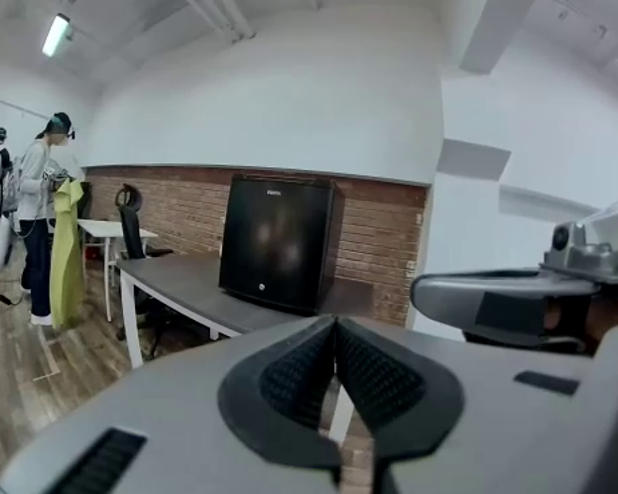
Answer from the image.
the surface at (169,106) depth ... 172.0 cm
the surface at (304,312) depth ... 73.9 cm
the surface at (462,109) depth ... 74.9 cm
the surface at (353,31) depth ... 106.3 cm
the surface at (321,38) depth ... 115.0 cm
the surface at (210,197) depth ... 171.1 cm
